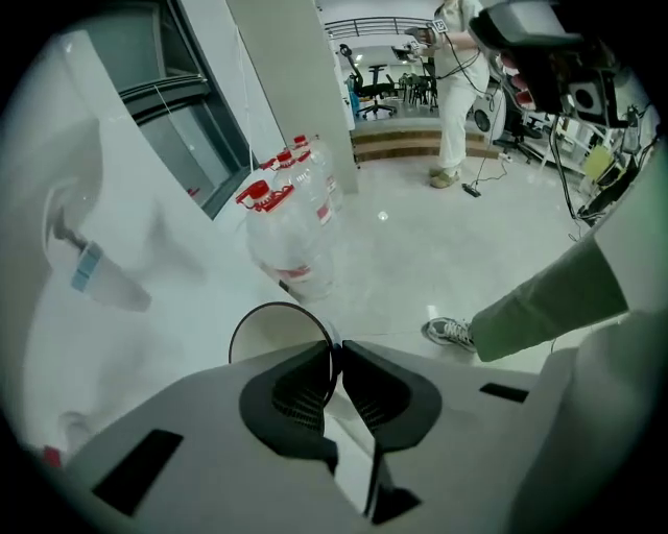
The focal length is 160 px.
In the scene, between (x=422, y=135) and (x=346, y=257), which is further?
(x=422, y=135)

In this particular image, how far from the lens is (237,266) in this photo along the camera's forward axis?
0.565 ft

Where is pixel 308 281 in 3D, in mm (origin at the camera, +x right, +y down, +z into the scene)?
(-103, 66, 633)

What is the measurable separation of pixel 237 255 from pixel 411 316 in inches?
25.20

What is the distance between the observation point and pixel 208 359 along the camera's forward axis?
5.29 inches

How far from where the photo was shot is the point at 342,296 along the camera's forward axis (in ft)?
2.327

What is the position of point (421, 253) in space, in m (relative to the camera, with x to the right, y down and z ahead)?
(0.444, -0.056, 0.739)

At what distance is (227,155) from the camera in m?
0.910

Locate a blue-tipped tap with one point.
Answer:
(90, 265)

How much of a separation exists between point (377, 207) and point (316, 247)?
0.683 meters

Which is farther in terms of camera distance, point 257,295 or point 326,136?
point 326,136

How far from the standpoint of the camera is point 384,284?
69.8 centimetres

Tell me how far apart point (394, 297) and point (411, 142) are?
6.200ft

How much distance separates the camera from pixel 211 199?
0.826 meters

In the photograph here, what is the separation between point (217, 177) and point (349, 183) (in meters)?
1.111

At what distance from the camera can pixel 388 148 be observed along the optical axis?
1.435m

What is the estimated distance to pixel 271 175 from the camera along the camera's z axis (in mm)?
652

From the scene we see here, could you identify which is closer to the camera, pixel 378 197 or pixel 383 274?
pixel 383 274
